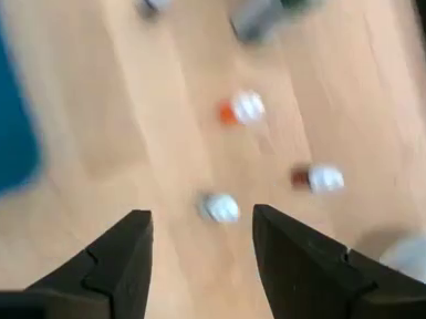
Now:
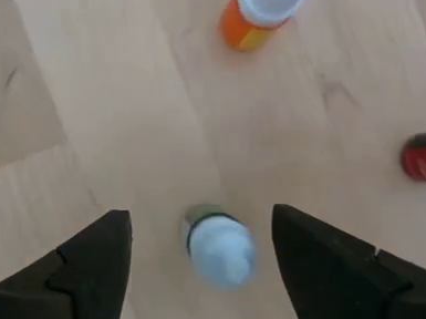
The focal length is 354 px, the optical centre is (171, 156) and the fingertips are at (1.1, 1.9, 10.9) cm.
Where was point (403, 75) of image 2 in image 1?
[293, 139]
